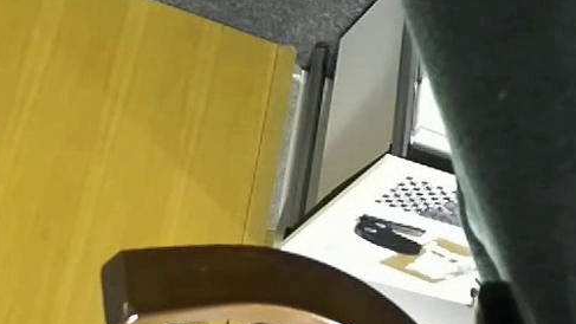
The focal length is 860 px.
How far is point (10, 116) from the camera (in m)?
2.08
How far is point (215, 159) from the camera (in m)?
2.24
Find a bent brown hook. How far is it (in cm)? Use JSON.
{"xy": [327, 323], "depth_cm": 23.2}
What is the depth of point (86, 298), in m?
1.98
